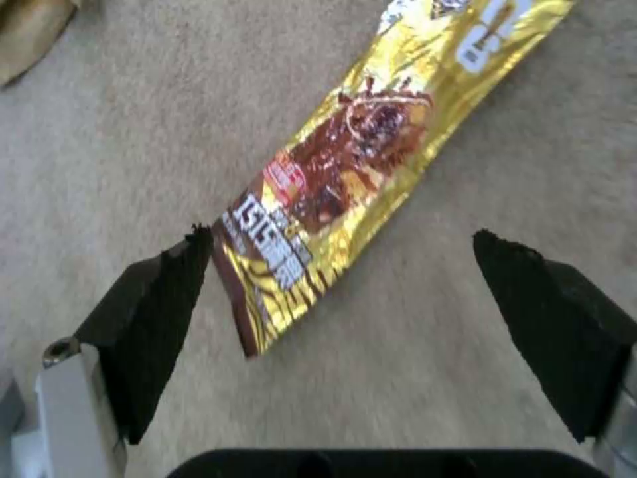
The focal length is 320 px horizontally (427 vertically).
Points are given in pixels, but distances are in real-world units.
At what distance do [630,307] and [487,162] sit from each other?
78 mm

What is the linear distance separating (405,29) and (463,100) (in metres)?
0.047

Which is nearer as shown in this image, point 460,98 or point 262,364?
point 460,98

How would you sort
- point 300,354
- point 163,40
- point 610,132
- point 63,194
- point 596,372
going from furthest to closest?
point 63,194, point 163,40, point 300,354, point 610,132, point 596,372

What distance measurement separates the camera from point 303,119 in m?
0.202

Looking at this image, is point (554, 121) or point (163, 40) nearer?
point (554, 121)

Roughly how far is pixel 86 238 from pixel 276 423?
205 mm

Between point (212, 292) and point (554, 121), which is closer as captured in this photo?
point (554, 121)

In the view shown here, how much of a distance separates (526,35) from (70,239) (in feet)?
1.134

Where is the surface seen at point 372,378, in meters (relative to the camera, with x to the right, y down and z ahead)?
(0.031, 0.060, 0.184)

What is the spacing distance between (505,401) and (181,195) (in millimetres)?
226

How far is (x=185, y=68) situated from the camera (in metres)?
0.238

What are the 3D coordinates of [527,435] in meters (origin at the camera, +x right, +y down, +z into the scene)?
(0.102, 0.072, 0.157)

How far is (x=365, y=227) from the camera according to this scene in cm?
17.4

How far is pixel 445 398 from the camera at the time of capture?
17.0 centimetres

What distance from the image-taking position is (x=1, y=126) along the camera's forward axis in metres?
0.322

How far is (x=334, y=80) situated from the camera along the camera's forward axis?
0.196 meters

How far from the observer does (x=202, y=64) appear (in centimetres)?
23.2

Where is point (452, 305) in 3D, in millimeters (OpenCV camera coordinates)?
(71, 26, 170)

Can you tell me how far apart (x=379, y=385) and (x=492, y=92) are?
132 mm

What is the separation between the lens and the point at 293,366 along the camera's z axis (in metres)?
0.201

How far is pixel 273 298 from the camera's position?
0.618 ft

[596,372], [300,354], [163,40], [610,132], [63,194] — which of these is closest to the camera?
[596,372]
